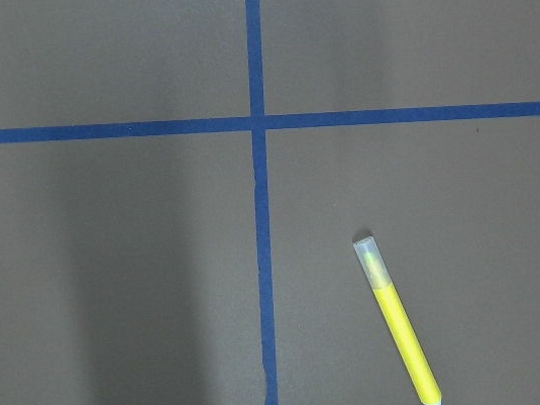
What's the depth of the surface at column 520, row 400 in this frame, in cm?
Somewhere near 35.9 cm.
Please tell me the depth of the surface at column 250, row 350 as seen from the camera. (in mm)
350 mm.
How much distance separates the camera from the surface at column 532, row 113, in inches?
The camera is 13.4 in from the surface at column 532, row 113.
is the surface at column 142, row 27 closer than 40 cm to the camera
Yes
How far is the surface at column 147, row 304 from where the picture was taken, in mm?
Depth: 345 mm.
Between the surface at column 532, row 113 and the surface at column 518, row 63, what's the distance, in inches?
About 1.5 in apart.
